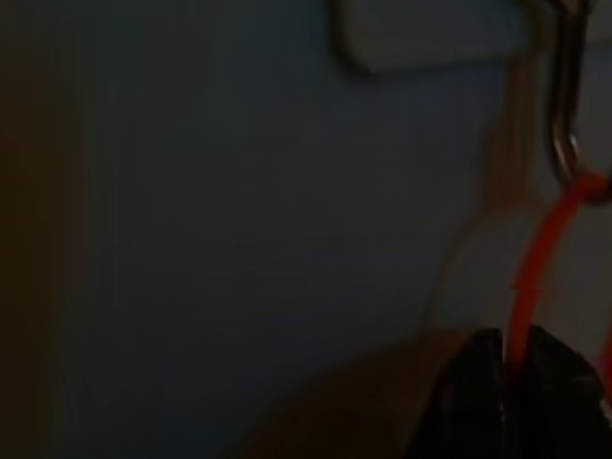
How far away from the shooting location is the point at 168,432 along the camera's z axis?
109 mm

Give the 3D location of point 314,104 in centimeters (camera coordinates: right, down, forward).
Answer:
(0.1, -1.4, 9.8)

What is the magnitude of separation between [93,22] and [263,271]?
3.2cm

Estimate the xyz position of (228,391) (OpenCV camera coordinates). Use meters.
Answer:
(-0.009, 0.019, 0.106)

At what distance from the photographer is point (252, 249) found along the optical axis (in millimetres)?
100

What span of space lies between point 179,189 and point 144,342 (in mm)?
20

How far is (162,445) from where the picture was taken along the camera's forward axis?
110mm

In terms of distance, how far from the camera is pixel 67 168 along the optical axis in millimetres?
94

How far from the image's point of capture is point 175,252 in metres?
0.101

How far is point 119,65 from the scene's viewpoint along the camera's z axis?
90mm

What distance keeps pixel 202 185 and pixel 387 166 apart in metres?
0.021

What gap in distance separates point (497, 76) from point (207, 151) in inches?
1.36

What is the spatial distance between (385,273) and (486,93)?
2.5cm

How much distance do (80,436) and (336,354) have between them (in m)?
0.032

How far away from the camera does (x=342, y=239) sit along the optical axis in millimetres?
101

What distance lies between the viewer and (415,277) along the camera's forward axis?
0.106 meters

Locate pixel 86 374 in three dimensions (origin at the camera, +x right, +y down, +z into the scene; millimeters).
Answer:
(-25, 17, 106)

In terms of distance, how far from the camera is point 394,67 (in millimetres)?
97
